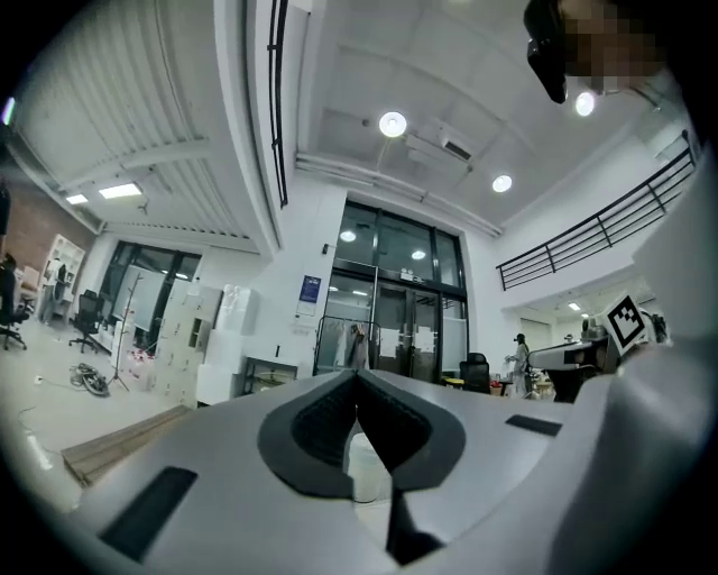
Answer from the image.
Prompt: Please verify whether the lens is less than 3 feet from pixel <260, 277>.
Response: no

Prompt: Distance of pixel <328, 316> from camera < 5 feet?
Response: no

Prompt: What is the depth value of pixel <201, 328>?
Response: 5.2 feet

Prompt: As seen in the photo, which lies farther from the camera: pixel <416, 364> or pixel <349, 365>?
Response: pixel <416, 364>

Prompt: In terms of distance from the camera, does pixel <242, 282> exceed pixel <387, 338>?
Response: no

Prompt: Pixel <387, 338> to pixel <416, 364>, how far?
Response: 2.7 feet

